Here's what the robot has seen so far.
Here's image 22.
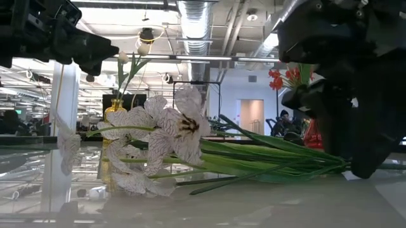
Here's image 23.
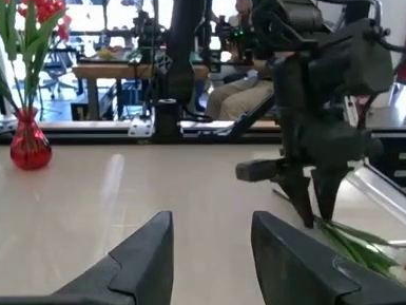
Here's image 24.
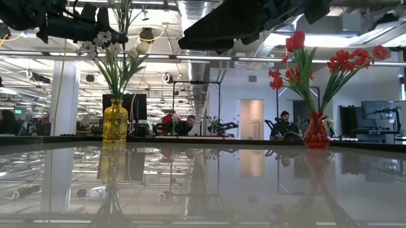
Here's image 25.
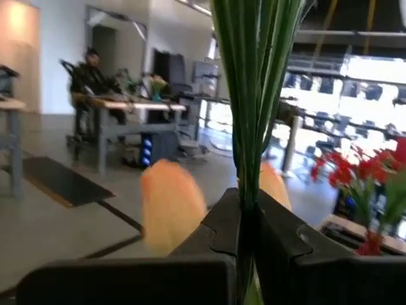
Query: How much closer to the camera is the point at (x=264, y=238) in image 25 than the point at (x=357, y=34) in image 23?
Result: 11.4in
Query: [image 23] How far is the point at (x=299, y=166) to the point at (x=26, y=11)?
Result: ~16.5in
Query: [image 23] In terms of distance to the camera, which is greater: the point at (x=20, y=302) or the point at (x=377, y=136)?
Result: the point at (x=377, y=136)
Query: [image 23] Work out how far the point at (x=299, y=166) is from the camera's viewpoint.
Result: ~17.0in
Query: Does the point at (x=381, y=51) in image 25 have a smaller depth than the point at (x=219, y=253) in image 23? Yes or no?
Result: no
